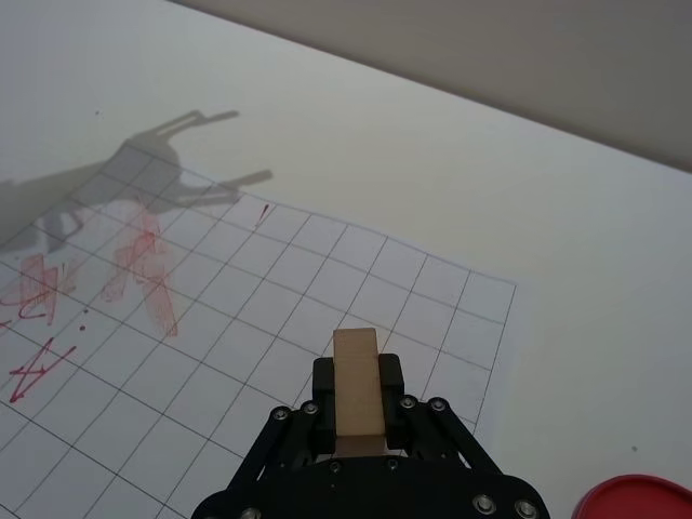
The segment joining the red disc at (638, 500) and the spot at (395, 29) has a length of 0.360 m.
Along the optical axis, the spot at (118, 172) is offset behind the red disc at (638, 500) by 0.120 m.
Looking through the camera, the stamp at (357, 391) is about 0.153 m away.
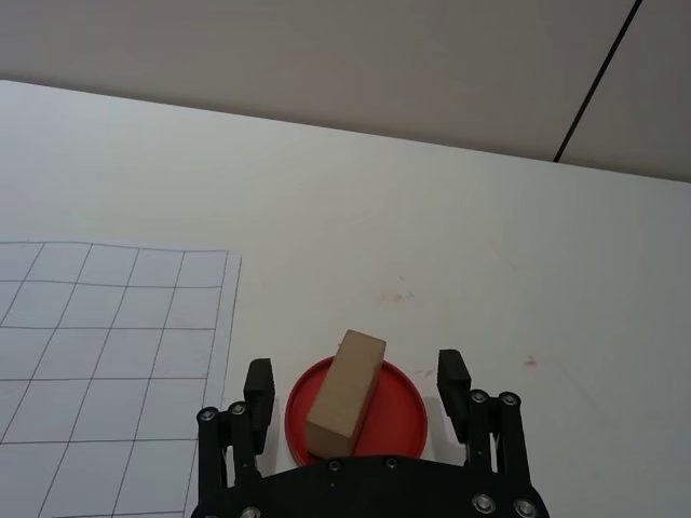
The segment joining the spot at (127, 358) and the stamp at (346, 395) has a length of 0.121 m.
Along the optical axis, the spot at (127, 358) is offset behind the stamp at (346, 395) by 0.046 m.
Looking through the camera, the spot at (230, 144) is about 0.336 m away.
